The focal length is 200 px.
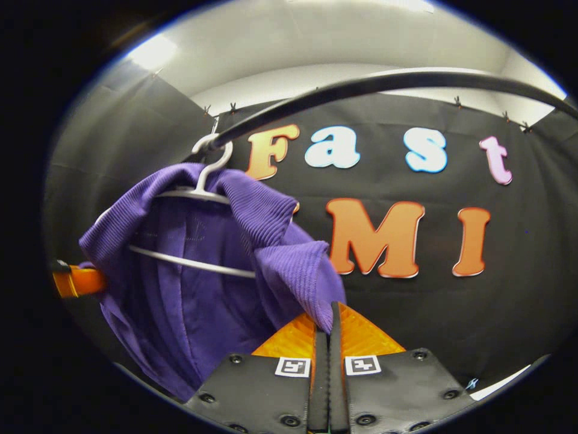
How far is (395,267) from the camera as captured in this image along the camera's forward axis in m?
0.57

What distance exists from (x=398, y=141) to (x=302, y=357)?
880 mm

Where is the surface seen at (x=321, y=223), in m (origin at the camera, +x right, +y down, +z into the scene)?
(0.121, 0.027, 0.711)

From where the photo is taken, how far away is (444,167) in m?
0.57

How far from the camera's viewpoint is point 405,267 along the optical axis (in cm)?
56.0

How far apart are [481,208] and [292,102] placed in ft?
2.68

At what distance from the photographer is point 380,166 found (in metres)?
0.68

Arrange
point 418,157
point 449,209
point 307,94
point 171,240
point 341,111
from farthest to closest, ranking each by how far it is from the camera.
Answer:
point 341,111
point 418,157
point 449,209
point 171,240
point 307,94

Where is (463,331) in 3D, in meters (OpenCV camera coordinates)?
(0.667, 0.531, 0.388)

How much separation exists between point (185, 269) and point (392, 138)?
878 millimetres

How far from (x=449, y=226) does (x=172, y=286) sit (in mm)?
808

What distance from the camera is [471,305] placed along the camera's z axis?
1.329 ft

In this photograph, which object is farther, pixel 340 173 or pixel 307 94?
pixel 340 173

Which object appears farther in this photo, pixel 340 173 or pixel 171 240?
pixel 340 173

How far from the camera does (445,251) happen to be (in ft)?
1.67

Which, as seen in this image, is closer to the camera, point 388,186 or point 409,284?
point 409,284

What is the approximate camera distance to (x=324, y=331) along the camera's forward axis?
9.4 centimetres

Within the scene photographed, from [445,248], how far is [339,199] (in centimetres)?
45.6

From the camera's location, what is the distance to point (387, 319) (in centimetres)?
55.2

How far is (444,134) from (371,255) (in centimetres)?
72.6

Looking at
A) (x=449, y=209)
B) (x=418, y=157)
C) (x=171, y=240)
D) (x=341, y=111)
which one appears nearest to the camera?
(x=171, y=240)

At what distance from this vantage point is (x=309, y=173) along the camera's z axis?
78.4cm

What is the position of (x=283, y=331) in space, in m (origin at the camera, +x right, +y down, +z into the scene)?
(-0.007, 0.078, 0.098)
